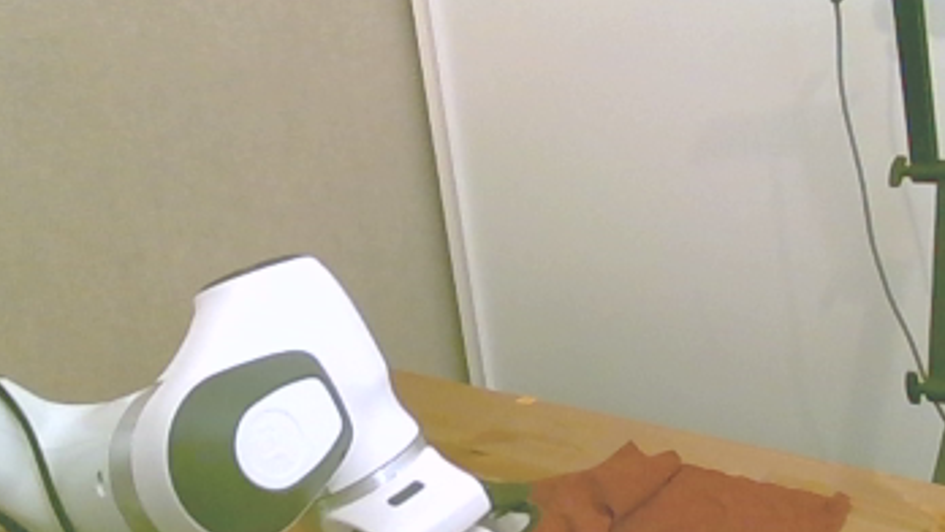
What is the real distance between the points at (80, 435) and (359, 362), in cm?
14.9
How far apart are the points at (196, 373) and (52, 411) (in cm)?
10.8
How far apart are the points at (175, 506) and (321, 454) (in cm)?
7.5
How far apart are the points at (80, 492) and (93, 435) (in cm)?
2.9
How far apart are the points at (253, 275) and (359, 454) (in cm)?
11.4
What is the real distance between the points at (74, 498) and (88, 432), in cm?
3.3
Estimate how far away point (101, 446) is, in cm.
52.9
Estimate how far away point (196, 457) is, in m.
0.492
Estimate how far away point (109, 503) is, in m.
0.518
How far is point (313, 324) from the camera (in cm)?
57.8
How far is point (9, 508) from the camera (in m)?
0.544
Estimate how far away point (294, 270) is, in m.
0.586
